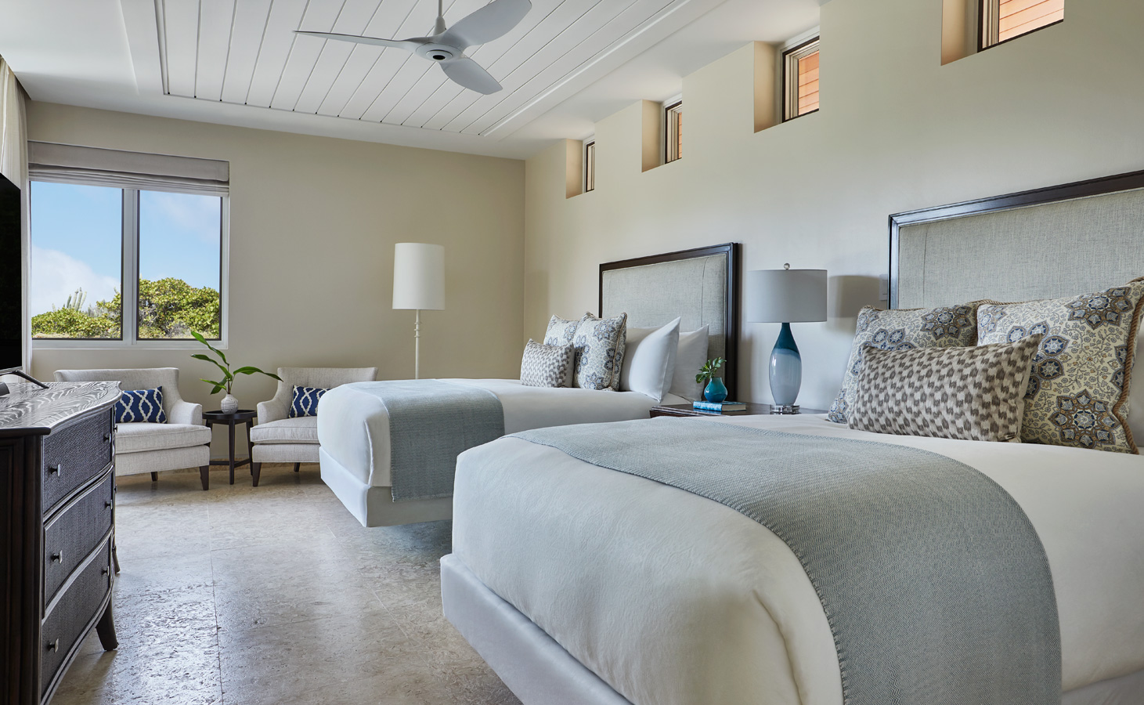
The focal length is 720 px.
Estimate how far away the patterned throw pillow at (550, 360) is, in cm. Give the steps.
Endpoints: (521, 362), (574, 362)
True span ≈ 29.9 cm
Apparent span = 574 − 521 = 53 px
Depth = focal length × true span ÷ apparent span = 720 × 29.9 ÷ 53 = 406.2 cm
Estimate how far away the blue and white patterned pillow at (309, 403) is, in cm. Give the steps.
Endpoints: (292, 389), (329, 389)
True span ≈ 26.8 cm
Apparent span = 329 − 292 = 37 px
Depth = focal length × true span ÷ apparent span = 720 × 26.8 ÷ 37 = 521.5 cm
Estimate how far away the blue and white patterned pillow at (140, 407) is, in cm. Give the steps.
Endpoints: (115, 406), (162, 406)
True span ≈ 31.5 cm
Apparent span = 162 − 115 = 47 px
Depth = focal length × true span ÷ apparent span = 720 × 31.5 ÷ 47 = 482.6 cm
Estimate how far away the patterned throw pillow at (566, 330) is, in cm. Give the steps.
Endpoints: (543, 343), (584, 317)
True span ≈ 29.9 cm
Apparent span = √((584 − 543)² + (343 − 317)²) = 49 px
Depth = focal length × true span ÷ apparent span = 720 × 29.9 ÷ 49 = 439.3 cm
